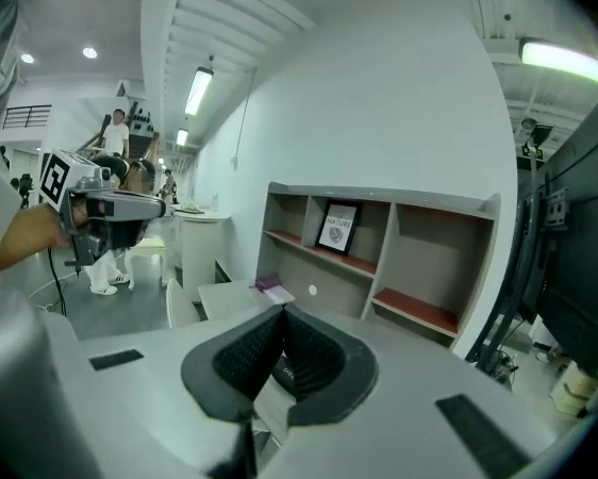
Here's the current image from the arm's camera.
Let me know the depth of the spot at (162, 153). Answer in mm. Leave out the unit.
2965
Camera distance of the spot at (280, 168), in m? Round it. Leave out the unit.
0.96
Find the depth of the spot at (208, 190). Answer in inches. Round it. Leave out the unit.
95
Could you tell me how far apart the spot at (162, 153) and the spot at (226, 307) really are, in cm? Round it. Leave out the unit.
465
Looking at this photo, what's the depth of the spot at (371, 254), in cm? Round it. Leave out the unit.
56
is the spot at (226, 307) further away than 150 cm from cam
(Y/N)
N
